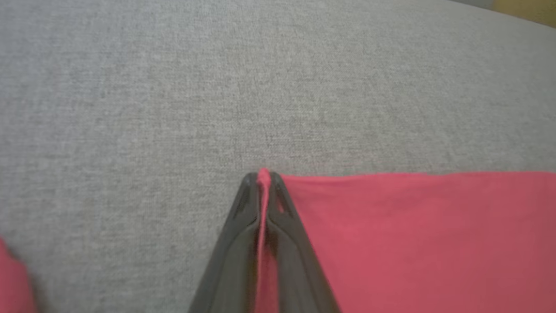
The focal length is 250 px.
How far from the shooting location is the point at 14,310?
0.057 m

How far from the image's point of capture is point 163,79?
0.365ft

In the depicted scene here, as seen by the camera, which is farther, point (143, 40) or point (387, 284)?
point (143, 40)

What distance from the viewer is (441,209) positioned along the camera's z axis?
11.7 cm

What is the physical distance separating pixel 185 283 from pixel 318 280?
0.047 metres

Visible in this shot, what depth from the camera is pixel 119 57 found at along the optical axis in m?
0.111

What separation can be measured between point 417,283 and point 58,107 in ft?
0.518

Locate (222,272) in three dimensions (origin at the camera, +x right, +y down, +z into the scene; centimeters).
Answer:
(-1.4, 2.9, 6.1)

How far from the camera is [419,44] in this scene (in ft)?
0.575

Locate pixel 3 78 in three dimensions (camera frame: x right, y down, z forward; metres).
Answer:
(-0.115, -0.033, 0.094)

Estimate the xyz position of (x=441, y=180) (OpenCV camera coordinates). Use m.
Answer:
(0.078, 0.011, 0.124)

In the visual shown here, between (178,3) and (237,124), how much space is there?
0.087 metres

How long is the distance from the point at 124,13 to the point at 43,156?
0.277 ft

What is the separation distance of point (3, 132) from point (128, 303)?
0.263 ft

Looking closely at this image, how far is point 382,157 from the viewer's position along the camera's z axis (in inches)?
4.82

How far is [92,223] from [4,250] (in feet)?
0.079

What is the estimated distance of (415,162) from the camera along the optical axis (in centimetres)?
12.6

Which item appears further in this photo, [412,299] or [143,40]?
[143,40]

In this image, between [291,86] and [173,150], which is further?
[291,86]

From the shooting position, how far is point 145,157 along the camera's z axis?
9.5 centimetres

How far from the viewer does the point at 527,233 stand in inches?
4.82
